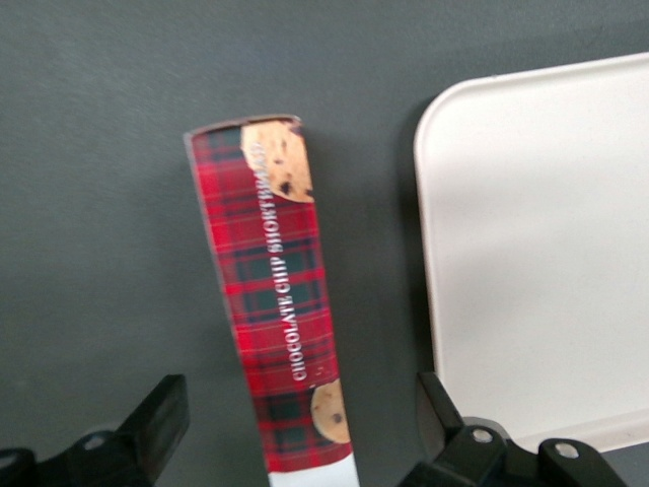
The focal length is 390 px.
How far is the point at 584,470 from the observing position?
8.8 centimetres

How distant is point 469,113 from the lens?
0.225m

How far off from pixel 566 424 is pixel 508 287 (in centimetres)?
12.3

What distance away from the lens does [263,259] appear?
0.144 meters

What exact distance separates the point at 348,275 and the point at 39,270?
17.6 cm

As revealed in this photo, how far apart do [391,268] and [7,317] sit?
0.738 feet

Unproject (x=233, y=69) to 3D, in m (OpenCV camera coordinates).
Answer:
(-0.050, -0.095, 0.207)

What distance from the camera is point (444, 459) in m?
0.092

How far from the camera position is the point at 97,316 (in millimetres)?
229

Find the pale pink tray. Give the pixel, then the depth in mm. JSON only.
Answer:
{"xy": [536, 254], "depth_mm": 252}

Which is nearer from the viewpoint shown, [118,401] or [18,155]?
[18,155]

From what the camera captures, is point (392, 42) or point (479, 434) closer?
point (479, 434)

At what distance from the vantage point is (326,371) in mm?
159

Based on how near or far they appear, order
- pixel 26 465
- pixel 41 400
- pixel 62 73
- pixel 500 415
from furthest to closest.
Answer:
pixel 500 415, pixel 41 400, pixel 62 73, pixel 26 465

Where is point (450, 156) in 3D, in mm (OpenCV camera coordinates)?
(72, -54, 230)

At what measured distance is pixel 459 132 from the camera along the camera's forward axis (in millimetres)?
227

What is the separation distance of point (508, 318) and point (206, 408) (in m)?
0.206

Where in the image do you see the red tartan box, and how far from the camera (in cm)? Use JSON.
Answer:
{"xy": [274, 304], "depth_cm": 14.9}

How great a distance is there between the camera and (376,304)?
9.82 inches
